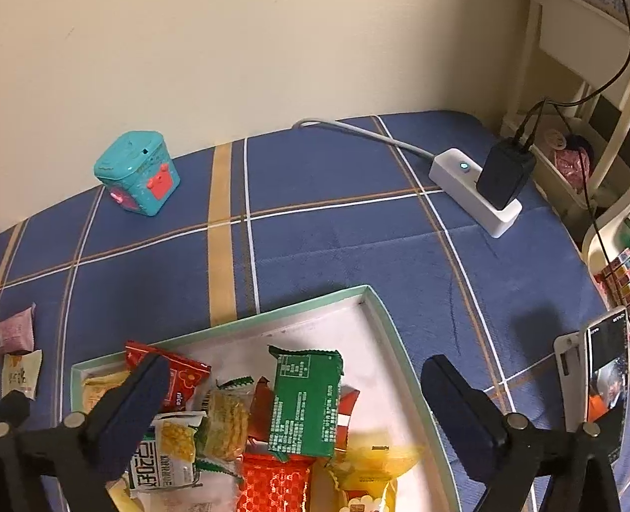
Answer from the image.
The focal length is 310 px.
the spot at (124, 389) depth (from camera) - 0.07 m
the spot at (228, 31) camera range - 0.29 m
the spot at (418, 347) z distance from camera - 0.24 m
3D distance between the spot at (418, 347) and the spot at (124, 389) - 0.23 m
